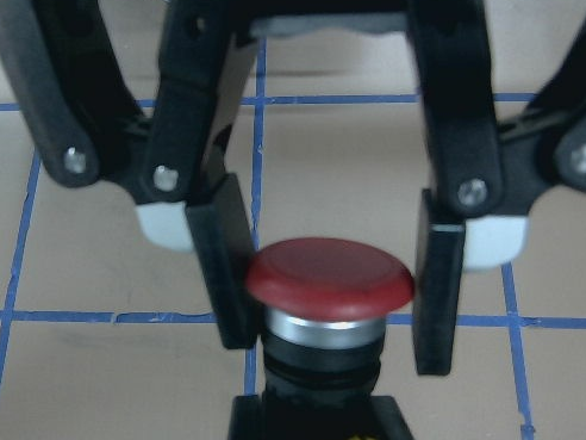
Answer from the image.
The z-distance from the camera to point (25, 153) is 21.4 inches.
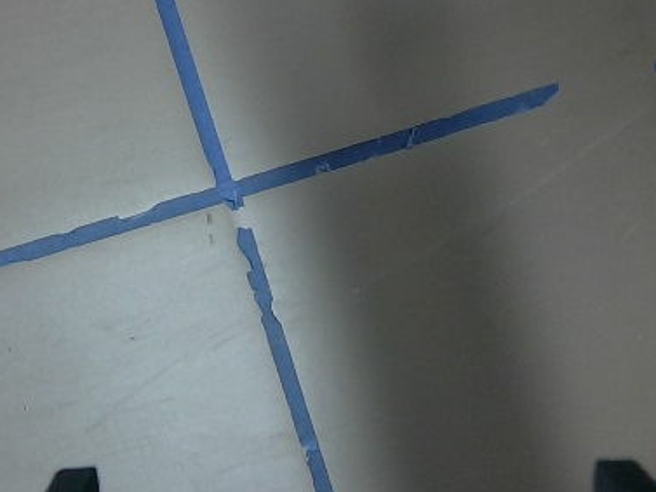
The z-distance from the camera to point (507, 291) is 18.4 inches.
